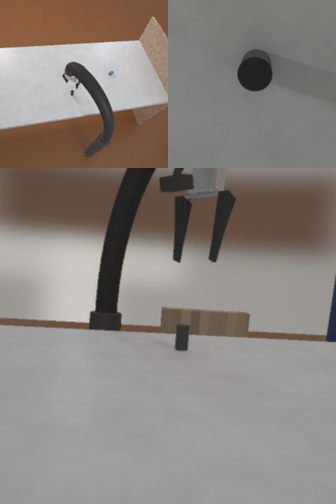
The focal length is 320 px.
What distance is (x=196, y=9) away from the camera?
10.75 inches

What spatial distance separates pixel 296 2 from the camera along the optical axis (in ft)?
0.883

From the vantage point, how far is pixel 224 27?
276mm

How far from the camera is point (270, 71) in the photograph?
23.3 centimetres

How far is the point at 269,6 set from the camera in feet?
0.888

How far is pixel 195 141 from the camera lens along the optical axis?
30.0 cm
